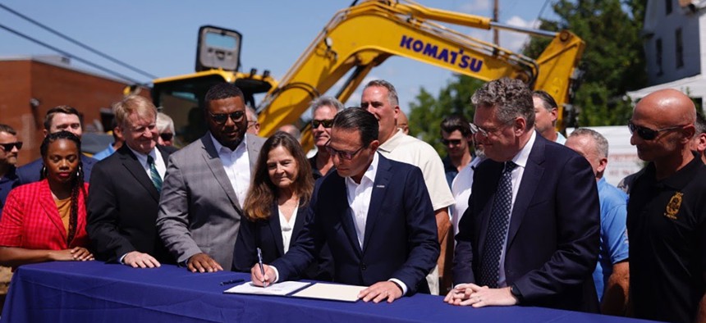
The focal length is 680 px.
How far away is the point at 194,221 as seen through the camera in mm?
4168

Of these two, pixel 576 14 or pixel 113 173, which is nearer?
pixel 113 173

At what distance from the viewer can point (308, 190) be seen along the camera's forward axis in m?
4.11

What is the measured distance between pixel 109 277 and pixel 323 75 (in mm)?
6759

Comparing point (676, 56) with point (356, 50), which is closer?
point (356, 50)

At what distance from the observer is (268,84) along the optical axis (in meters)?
10.4

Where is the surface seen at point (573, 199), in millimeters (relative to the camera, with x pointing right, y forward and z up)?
(941, 2885, -163)

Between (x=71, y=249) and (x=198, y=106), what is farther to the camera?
(x=198, y=106)

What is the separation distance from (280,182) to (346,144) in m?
0.90

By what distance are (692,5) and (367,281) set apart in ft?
73.6

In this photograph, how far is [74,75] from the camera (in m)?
30.5

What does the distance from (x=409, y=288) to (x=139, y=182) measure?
2.23m

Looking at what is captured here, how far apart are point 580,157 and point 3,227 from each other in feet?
11.4

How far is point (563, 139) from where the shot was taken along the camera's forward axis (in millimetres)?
5176

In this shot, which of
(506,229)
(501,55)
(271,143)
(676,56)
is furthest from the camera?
(676,56)

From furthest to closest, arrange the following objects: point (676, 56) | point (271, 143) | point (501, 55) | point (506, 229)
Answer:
point (676, 56)
point (501, 55)
point (271, 143)
point (506, 229)

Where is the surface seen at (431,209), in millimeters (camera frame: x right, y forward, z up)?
(393, 3389, -241)

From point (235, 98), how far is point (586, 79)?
83.6ft

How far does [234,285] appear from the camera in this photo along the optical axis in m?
3.32

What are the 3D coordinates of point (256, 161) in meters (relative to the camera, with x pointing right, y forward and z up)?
(-0.60, 4.22, 0.00)

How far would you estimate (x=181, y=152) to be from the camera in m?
4.23

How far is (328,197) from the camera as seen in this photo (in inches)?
136

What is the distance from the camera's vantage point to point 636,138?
304 cm
